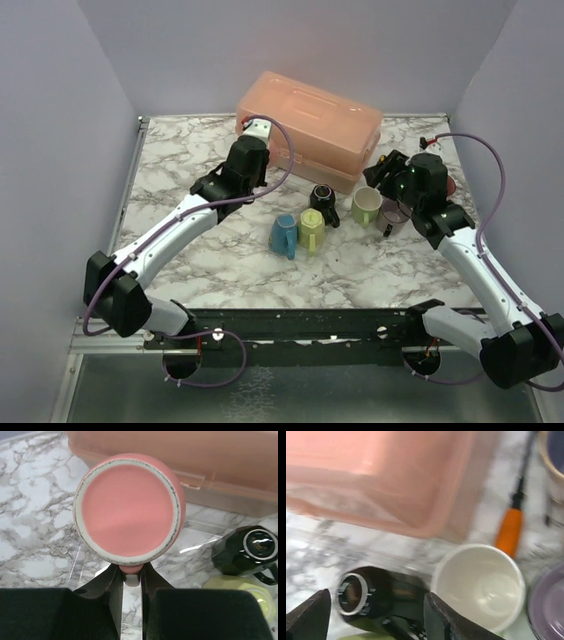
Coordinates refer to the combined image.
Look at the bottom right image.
<question>Which direction, left or right, aligns the end effector with the screwdriver at pixel <510, 528>?</question>
<answer>right</answer>
<question>Is the separation between the black mug at pixel <381, 599> and the tool tip below 28 cm? Return a boolean.</question>
<answer>true</answer>
<question>Depth of the screwdriver at pixel <510, 528> from the viewer? Use centimetres. Number only.</question>
<answer>31.2</answer>
